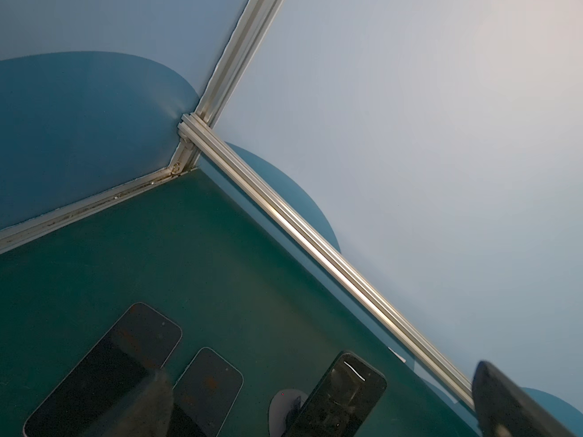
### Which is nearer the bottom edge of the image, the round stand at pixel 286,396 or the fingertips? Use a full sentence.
The round stand at pixel 286,396 is nearer the bottom of the image than the fingertips.

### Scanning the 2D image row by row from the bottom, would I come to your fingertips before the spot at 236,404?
No.

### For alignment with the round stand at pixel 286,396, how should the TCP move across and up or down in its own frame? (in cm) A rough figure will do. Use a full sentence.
The sideways and vertical offset from the gripper's axis to the round stand at pixel 286,396 is 5 cm to the left and 33 cm down.

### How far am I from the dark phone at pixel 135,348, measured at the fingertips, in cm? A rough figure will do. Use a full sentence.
From the end effector fingertips to the dark phone at pixel 135,348 it is 34 cm.

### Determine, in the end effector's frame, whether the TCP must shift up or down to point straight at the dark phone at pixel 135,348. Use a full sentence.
In the gripper's frame, pointing straight at the dark phone at pixel 135,348 requires the gripper to move down.

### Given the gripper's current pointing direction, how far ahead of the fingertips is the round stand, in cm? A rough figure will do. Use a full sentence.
Along the gripper's pointing direction, the round stand lies ahead of the fingertips by 21 cm.

